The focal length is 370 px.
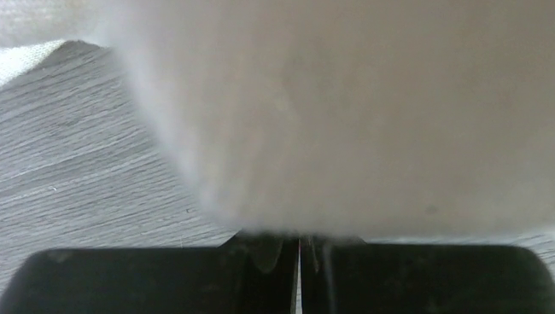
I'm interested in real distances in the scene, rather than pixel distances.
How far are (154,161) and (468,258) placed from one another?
14.8 centimetres

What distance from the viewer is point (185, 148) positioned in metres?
0.16

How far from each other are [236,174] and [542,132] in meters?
0.12

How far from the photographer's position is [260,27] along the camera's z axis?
0.431 feet

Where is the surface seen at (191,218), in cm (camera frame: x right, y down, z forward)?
(-3.7, 2.7, 16.6)

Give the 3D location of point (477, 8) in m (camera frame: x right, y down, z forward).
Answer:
(0.068, -0.050, 0.118)

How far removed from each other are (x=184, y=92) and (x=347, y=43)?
0.07m

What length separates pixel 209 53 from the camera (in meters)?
0.14

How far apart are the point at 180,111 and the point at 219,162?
0.084 ft

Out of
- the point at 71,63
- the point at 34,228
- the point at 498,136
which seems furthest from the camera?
the point at 34,228

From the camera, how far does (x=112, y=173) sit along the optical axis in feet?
0.55

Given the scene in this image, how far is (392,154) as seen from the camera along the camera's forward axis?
0.460 ft

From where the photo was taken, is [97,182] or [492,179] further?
[97,182]

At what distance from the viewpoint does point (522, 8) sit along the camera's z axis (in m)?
0.12

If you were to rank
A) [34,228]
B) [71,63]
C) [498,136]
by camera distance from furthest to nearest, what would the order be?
1. [34,228]
2. [71,63]
3. [498,136]

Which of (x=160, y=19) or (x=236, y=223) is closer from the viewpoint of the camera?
(x=160, y=19)

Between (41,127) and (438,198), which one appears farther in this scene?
(41,127)

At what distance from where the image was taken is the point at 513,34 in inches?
4.69

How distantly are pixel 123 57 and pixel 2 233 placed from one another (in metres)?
0.11

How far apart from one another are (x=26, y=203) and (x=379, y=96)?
0.553ft

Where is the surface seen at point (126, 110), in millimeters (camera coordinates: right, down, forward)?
(-63, -20, 160)

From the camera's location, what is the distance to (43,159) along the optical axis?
0.17 m

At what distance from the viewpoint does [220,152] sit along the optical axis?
153 millimetres
